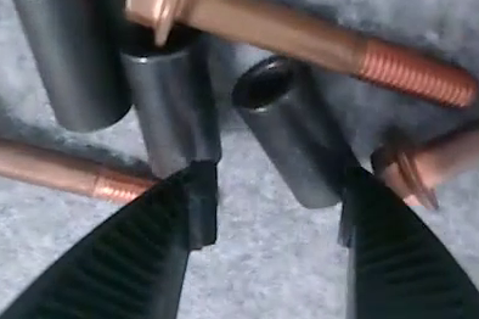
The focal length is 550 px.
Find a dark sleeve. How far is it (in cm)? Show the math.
Pixel: (294, 128)
Edges: (256, 63), (342, 193)
Span in the image = √((342 - 256)² + (193 - 63)²) = 156 px
True span ≈ 3.6 cm
Distance = focal length × true span / span in the image = 550 × 3.6 / 156 = 12.7 cm
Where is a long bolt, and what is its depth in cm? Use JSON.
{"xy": [287, 42], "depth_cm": 11.1}
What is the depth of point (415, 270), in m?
0.093
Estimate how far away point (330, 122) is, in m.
0.123
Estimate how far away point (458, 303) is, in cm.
8.6
